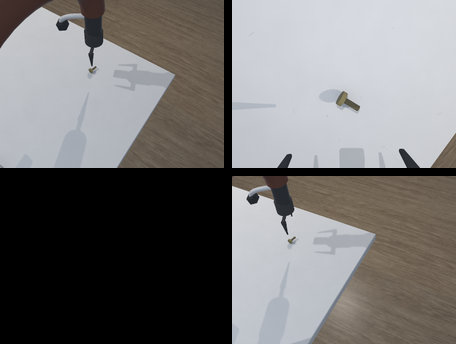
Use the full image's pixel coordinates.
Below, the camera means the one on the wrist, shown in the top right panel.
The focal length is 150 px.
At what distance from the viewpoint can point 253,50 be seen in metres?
0.185

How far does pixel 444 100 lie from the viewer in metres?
0.212

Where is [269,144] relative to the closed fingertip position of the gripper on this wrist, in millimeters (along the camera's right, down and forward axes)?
(-110, 34, 100)

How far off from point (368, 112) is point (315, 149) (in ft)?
0.320

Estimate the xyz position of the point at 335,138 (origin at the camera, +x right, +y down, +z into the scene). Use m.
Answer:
(-0.013, 0.080, 0.224)

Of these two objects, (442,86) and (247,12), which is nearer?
(247,12)

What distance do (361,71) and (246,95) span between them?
0.154 metres

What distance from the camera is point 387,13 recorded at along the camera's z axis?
17.7cm

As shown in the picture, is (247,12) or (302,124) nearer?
(247,12)

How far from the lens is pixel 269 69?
19.2 cm

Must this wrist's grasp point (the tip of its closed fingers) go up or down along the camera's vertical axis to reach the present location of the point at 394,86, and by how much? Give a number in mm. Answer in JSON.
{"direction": "up", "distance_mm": 52}

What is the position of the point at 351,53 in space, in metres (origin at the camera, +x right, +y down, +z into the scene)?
(0.009, -0.038, 0.189)

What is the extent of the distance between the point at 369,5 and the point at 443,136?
212mm

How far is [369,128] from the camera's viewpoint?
220 mm

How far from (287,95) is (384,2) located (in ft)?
0.540

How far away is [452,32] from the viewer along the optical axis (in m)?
0.186

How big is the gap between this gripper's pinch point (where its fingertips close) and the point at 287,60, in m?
0.129

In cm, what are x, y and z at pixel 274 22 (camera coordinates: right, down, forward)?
(-8.0, -7.1, 17.6)

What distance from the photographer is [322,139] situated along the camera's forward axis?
223 millimetres

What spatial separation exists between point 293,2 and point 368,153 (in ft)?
0.744

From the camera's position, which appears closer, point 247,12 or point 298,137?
point 247,12

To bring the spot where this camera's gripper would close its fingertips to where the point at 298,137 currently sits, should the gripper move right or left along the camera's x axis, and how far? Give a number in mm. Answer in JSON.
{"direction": "left", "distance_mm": 67}

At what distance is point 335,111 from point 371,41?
0.103 meters

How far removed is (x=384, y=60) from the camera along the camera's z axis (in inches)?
7.60

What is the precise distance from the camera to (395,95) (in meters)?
0.207
